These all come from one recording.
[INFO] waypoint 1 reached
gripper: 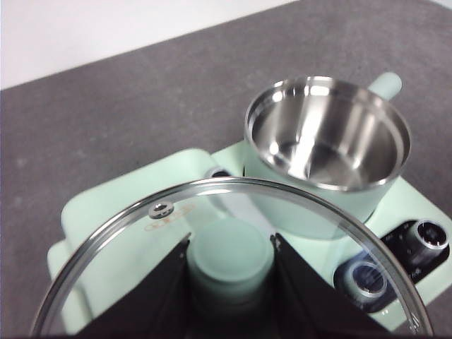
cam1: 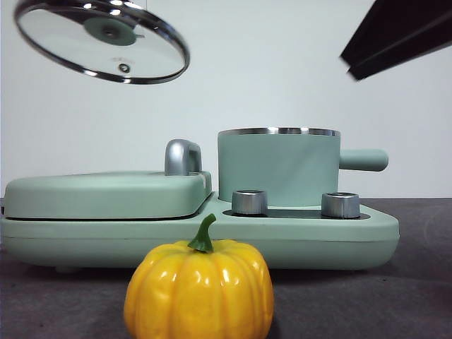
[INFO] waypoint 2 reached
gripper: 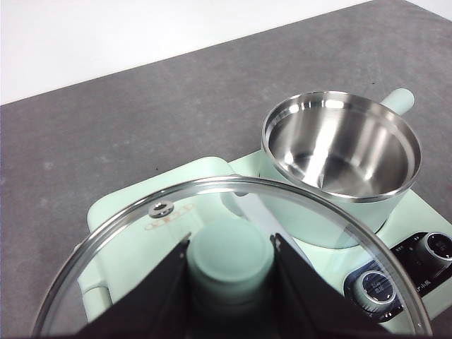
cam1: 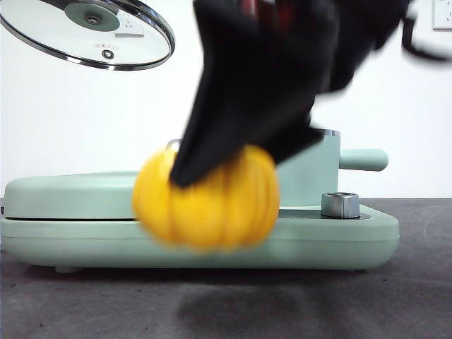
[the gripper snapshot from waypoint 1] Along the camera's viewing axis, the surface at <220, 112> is 0.536 m out.
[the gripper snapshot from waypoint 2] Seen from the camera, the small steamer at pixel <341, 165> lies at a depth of 0.401 m.
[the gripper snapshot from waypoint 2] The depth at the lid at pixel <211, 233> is 0.111 m.
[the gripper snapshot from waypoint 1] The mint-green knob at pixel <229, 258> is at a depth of 0.104 m.
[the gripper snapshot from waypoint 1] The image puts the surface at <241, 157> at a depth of 0.399 m.
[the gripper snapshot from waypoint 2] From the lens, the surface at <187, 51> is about 0.710 m away.
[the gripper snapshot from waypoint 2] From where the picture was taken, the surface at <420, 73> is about 0.659 m away.
